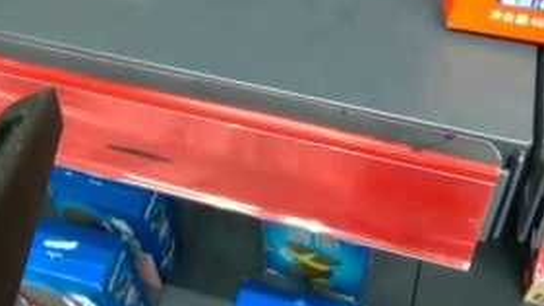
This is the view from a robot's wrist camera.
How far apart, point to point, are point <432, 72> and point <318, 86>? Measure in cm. 4
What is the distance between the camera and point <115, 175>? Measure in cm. 25
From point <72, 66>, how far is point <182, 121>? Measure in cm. 5
